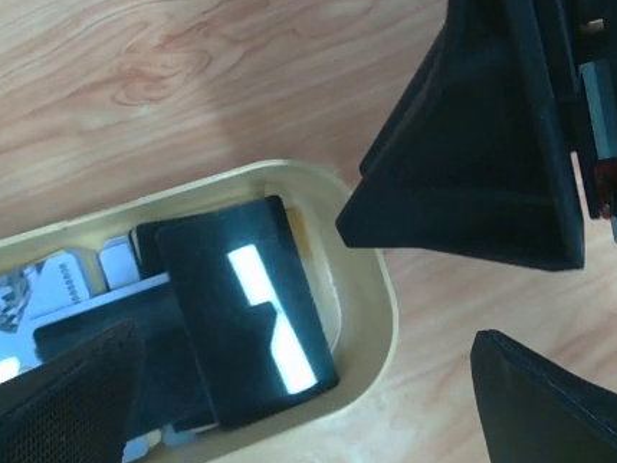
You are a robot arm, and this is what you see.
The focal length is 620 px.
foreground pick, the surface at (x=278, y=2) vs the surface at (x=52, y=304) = surface at (x=52, y=304)
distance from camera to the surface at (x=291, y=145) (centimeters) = 28.4
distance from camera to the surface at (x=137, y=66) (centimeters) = 26.9
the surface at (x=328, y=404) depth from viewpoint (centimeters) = 24.9
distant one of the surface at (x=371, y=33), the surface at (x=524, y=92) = surface at (x=371, y=33)
